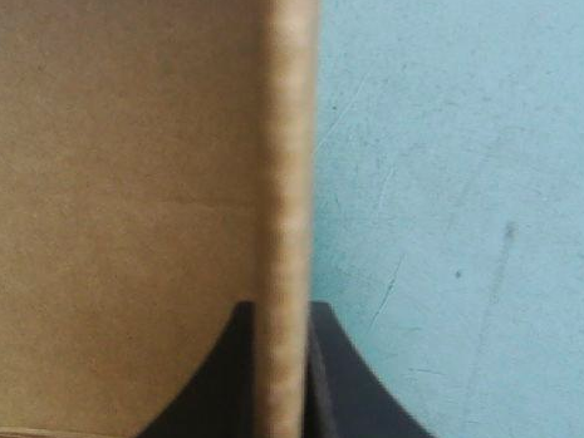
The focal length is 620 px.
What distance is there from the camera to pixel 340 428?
79mm

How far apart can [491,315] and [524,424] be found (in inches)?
2.23

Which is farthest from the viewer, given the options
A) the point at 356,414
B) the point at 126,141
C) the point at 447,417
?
the point at 447,417

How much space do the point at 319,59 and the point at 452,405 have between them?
0.674 ft

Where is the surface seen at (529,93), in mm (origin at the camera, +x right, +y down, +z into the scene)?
(136, -72, 359)

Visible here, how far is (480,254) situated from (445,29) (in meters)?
0.133

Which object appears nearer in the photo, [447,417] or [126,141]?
[126,141]

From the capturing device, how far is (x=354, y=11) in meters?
0.366

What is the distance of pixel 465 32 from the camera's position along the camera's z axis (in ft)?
1.194

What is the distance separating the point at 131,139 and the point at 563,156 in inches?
10.75

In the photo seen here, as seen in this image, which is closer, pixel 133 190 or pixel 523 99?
pixel 133 190

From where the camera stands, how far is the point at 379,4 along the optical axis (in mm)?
367

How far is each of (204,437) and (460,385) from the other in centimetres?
28.7

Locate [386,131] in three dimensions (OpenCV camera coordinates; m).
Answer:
(0.054, -0.051, 0.357)

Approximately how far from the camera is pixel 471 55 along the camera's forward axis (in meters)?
0.362

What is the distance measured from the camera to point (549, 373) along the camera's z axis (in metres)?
0.338

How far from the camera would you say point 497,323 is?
0.342 m

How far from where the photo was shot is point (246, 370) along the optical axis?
93mm

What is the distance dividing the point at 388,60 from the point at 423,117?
0.040 meters

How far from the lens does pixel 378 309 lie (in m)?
0.344

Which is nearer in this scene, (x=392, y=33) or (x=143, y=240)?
(x=143, y=240)

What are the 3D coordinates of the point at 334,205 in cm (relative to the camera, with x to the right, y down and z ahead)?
(2.4, -0.8, 35.2)

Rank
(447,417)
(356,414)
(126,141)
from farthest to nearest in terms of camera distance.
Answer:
1. (447,417)
2. (126,141)
3. (356,414)
